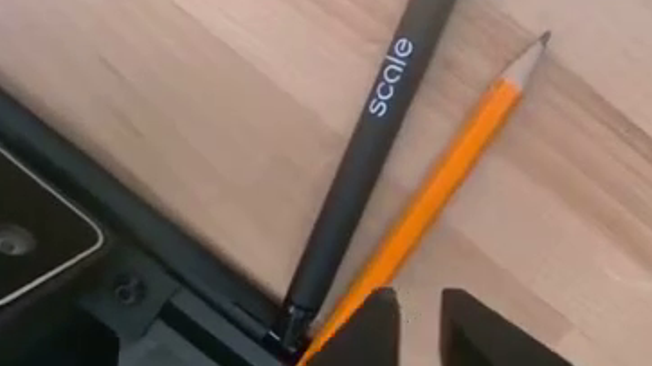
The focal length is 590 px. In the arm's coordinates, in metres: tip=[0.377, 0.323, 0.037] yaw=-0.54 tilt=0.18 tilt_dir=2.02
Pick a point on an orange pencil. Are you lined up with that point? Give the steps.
Orange pencil: pixel (445, 170)
Going straight down, the gripper lands at: (427, 246)
Gap right in the image ≈ 0.004 m
Gap up in the image ≈ 0.021 m
Image right, in the arm's axes = (cos(yaw), sin(yaw)) = (cos(-0.54), sin(-0.54)) = (0.858, -0.514)
Image up, in the arm's axes = (-sin(yaw), cos(yaw)) = (0.514, 0.858)
Move = gap right × image right + gap up × image up = 0.004 × (0.858, -0.514) + 0.021 × (0.514, 0.858) = (0.014, 0.016) m
New position = tip + move = (0.377, 0.323) + (0.014, 0.016) = (0.391, 0.339) m
Length of the move = √(0.014² + 0.016²) = 0.021 m
Lined up (within 0.02 m)? 0.021 ≥ 0.02, so no
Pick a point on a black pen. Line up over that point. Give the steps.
Black pen: pixel (382, 125)
Going straight down, the gripper lands at: (427, 246)
Gap right in the image ≈ -0.011 m
Gap up in the image ≈ 0.031 m
Image right, in the arm's axes = (cos(yaw), sin(yaw)) = (cos(-0.54), sin(-0.54)) = (0.858, -0.514)
Image up, in the arm's axes = (-sin(yaw), cos(yaw)) = (0.514, 0.858)
Move = gap right × image right + gap up × image up = -0.011 × (0.858, -0.514) + 0.031 × (0.514, 0.858) = (0.006, 0.032) m
New position = tip + move = (0.377, 0.323) + (0.006, 0.032) = (0.383, 0.355) m
Length of the move = √(0.006² + 0.032²) = 0.033 m
Already lined up (within 0.02 m)? 0.033 ≥ 0.02, so no
